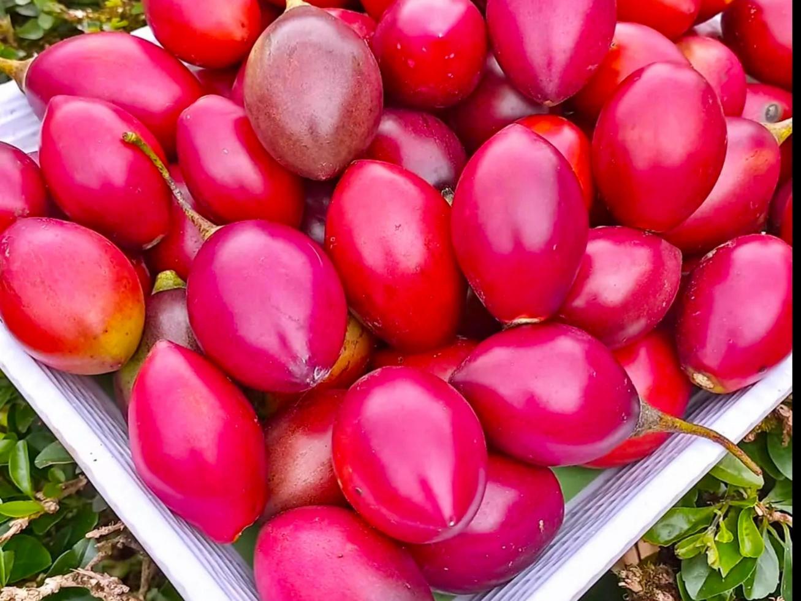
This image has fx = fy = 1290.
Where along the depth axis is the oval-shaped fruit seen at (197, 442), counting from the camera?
39.6 centimetres

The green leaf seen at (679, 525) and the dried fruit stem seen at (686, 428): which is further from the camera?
The green leaf

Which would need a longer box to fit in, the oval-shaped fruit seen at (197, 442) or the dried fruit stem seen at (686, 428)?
The oval-shaped fruit

